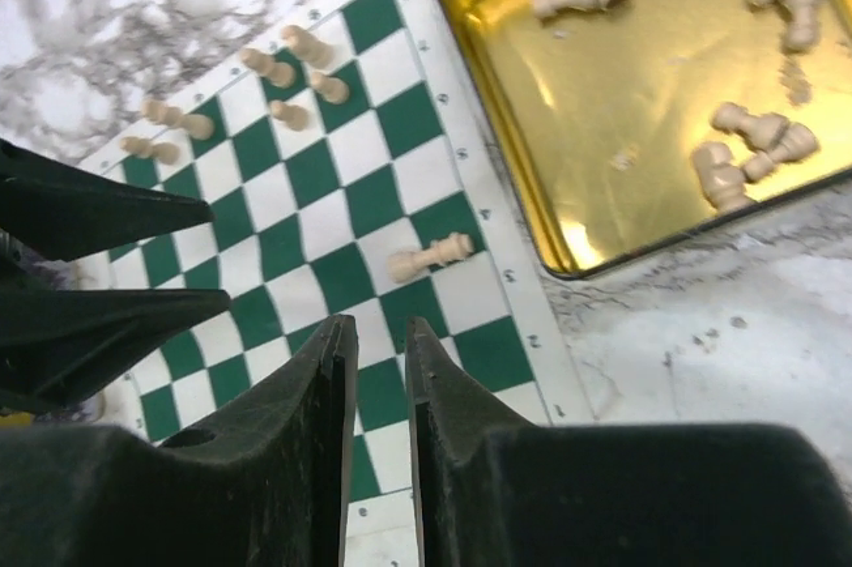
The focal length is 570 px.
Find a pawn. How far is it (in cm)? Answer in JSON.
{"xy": [759, 128], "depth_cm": 24.5}
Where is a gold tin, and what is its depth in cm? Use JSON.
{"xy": [601, 84], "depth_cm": 28.8}
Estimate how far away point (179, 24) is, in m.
0.435
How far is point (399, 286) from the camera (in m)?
0.336
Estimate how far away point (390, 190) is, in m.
0.342
